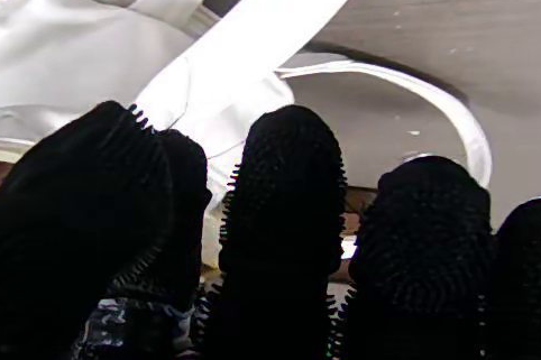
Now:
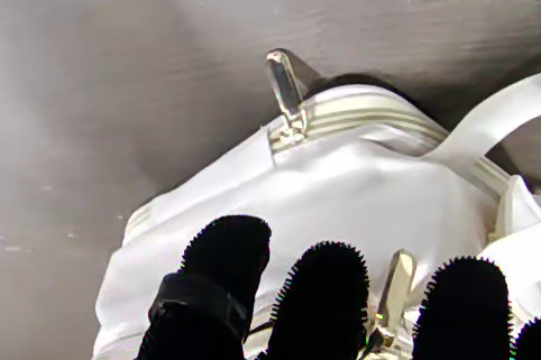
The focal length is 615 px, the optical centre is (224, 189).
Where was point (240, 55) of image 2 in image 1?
out of view
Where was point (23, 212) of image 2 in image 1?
out of view
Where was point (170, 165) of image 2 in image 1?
out of view
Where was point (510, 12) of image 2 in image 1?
out of view
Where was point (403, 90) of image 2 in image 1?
out of view
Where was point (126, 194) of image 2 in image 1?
out of view
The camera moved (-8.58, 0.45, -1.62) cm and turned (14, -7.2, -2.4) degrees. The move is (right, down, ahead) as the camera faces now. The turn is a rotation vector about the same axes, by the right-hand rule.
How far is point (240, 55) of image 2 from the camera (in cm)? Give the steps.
In image 1: out of view, so can't triangulate
Depth ≈ 27.4 cm
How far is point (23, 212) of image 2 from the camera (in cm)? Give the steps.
In image 1: out of view, so can't triangulate
Depth ≈ 47.7 cm
